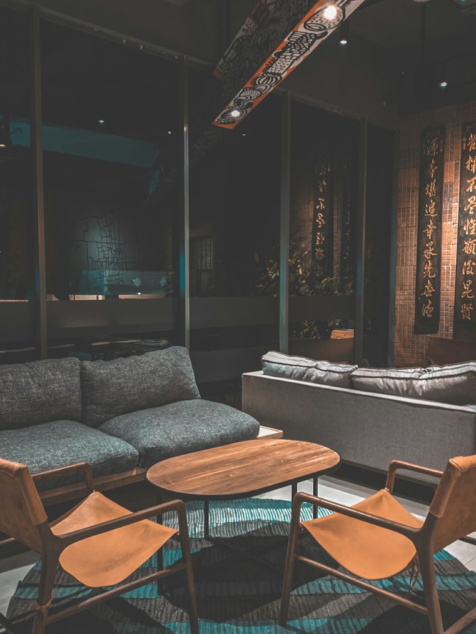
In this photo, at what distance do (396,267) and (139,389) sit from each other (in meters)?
4.51

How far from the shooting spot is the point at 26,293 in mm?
3975

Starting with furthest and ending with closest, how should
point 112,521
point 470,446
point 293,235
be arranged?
point 293,235, point 470,446, point 112,521

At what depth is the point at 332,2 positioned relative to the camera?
328 centimetres

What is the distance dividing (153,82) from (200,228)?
4.14ft

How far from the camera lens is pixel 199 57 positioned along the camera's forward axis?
16.3ft

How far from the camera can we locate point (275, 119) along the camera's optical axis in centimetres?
575

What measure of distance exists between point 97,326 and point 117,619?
2.42 m

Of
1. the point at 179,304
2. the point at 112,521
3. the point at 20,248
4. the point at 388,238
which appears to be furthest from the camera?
the point at 388,238

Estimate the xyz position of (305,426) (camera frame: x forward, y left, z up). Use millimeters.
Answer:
(4144, -495, -810)

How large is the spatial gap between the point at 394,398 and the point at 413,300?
3.87m

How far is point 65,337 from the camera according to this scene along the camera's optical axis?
4.18 meters

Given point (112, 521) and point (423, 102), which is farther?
point (423, 102)

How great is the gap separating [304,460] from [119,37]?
11.5ft

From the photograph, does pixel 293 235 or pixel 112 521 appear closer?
pixel 112 521

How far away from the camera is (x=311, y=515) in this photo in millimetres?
3363

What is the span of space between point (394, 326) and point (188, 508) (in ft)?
15.4

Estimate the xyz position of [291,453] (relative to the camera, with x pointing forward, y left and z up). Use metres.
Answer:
(3.04, -0.29, -0.74)

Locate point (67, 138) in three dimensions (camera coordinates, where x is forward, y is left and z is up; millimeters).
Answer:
(4139, 1252, 1308)

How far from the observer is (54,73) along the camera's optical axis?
4066mm

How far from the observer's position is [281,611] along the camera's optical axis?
2.27m

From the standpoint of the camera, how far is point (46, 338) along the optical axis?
4.05 m
